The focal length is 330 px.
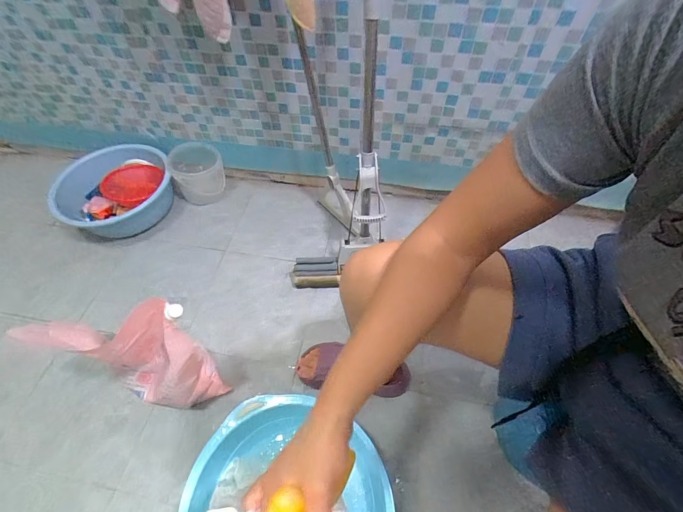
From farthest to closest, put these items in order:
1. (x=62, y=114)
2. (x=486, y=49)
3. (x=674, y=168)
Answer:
1. (x=62, y=114)
2. (x=486, y=49)
3. (x=674, y=168)

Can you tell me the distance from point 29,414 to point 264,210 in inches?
30.80

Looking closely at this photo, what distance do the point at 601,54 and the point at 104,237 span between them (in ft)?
4.096

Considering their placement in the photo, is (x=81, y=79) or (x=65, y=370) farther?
(x=81, y=79)

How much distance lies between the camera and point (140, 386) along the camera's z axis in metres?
0.725

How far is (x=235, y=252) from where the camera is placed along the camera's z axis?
102.1 cm

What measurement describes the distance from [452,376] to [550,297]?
1.350 feet

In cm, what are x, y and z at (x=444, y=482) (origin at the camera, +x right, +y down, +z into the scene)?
(21.3, 46.9, 67.5)

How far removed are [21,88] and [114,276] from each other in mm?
749

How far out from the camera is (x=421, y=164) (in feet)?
3.221

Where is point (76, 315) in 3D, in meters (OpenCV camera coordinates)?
(-0.744, 0.168, 0.914)

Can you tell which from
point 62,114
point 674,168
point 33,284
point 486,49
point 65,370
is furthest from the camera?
point 62,114

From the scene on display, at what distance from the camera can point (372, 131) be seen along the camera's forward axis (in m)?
0.933

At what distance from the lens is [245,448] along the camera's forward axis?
0.650 m

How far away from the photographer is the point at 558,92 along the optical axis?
0.233m

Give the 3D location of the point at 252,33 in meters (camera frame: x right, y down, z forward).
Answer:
(-0.219, -0.546, 0.802)

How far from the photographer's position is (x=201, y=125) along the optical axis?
1056 millimetres

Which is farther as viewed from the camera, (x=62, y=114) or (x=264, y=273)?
(x=62, y=114)

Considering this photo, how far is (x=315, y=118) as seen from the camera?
0.944m

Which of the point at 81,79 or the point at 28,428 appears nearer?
the point at 28,428

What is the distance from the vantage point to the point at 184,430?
725mm

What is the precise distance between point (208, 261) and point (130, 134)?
0.583 m

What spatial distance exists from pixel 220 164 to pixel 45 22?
0.572m
